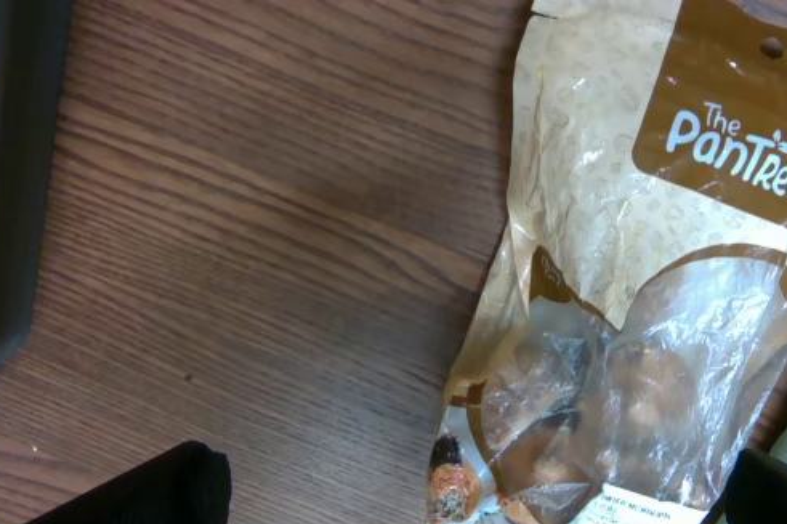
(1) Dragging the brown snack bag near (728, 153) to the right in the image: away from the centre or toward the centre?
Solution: away from the centre
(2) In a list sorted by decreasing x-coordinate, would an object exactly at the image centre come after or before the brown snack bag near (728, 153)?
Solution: after
